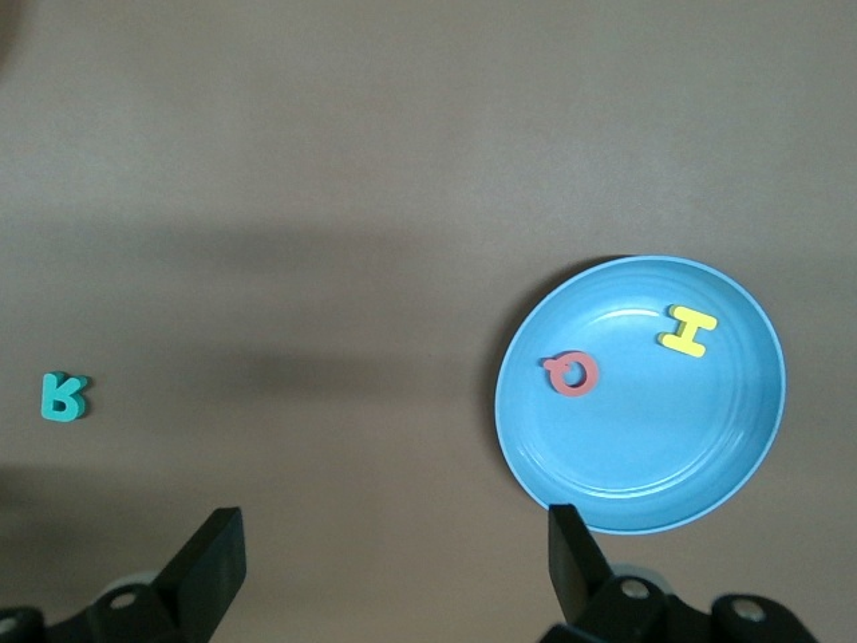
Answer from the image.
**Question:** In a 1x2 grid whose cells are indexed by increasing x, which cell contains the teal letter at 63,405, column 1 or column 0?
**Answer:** column 0

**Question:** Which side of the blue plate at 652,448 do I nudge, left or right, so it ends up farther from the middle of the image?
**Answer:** left

